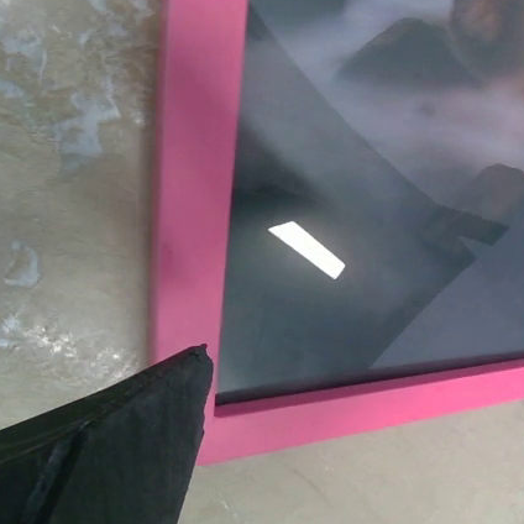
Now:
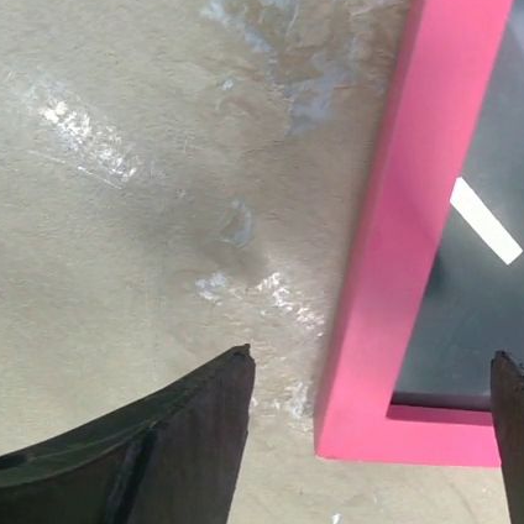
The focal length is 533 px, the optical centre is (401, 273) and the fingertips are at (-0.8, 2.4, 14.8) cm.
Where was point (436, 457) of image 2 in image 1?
[271, 445]
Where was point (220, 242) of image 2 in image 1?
[6, 286]
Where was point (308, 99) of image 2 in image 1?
[74, 137]
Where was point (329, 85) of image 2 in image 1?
[93, 122]
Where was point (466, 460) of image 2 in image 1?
[299, 439]
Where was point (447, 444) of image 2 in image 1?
[279, 429]
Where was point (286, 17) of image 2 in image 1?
[34, 64]
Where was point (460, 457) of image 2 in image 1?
[293, 439]
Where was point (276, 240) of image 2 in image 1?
[68, 274]
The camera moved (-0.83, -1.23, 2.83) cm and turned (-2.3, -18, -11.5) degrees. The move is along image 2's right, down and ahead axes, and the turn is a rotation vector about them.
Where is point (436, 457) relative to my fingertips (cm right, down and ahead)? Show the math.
Match in image 1: (271, 445)
Lens distortion: small
Without the rotation = (271, 445) rotated by (2.3, 18, 11.5) degrees = (412, 405)
Shift in y = 405 - 457 = -52 px
Pixels from centre = 405 - 273 = 132 px
Depth = (focal length * move down - pixels from centre * move ahead) / shift = (533 * (-1.23) - 132 * 2.83) / (-52) = (-655.59 - 373.56) / (-52) = -1029.15 / (-52) = 19.8 cm
Right of the camera = (x - centre x) * depth / focal length = (436 - 401) * 19.8 / 533 = 1.3 cm
Down from the camera = (y - centre y) * depth / focal length = (457 - 273) * 19.8 / 533 = 6.8 cm
Offset = (right, down, depth) - fingertips = (1.3, 6.8, 19.8) - (-0.8, 2.4, 14.8) = (2.1, 4.4, 5.0) cm
Would the fingertips close on that exact spot? no
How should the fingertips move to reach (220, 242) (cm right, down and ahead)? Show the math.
Match in image 1: (6, 286)
Lens distortion: small
Without the rotation = (6, 286) rotated by (2.3, 18, 11.5) degrees = (227, 212)
Shift in y = 212 - 242 = -30 px
Pixels from centre = 212 - 273 = -61 px
Depth = (focal length * move down - pixels from centre * move ahead) / shift = (533 * (-1.23) - (-61) * 2.83) / (-30) = (-655.59 - (-172.63)) / (-30) = -482.96 / (-30) = 16.1 cm
Right of the camera = (x - centre x) * depth / focal length = (220 - 401) * 16.1 / 533 = -5.5 cm
Down from the camera = (y - centre y) * depth / focal length = (242 - 273) * 16.1 / 533 = -0.9 cm
Offset = (right, down, depth) - fingertips = (-5.5, -0.9, 16.1) - (-0.8, 2.4, 14.8) = (-4.7, -3.3, 1.3) cm
Would the fingertips close on that exact spot? no
